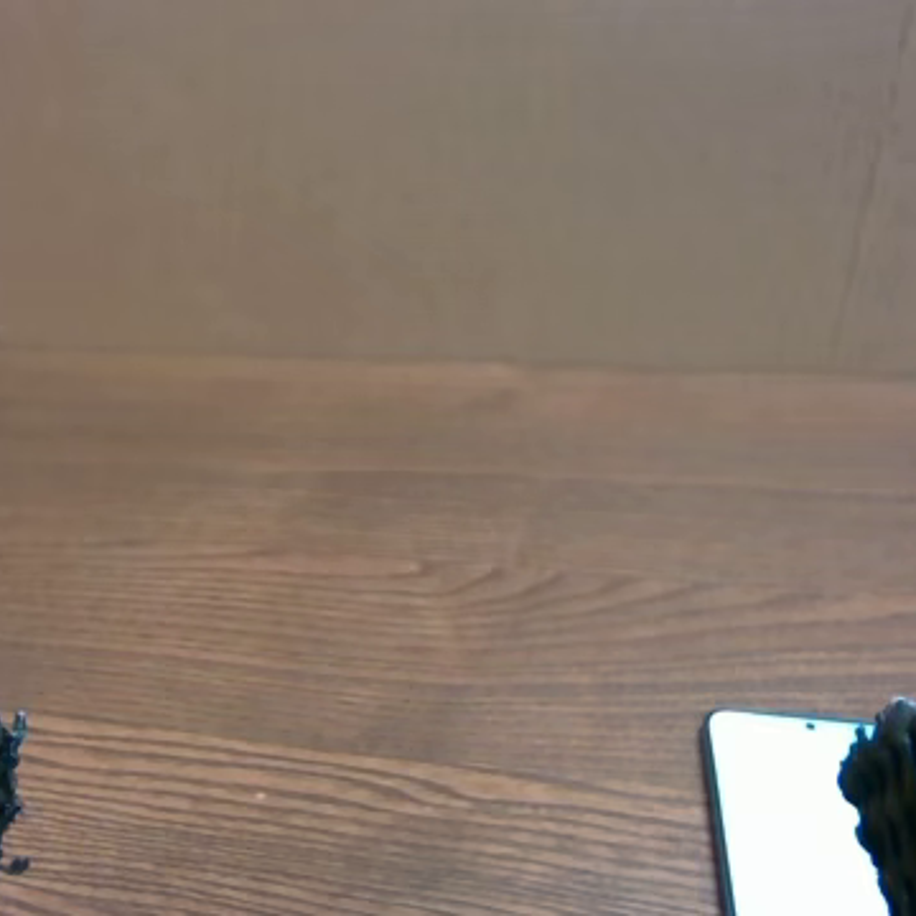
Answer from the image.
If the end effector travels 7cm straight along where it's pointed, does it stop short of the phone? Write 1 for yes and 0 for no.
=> 1
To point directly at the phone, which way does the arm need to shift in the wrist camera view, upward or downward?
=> Down
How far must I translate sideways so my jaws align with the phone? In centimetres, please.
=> Right by 12.2cm
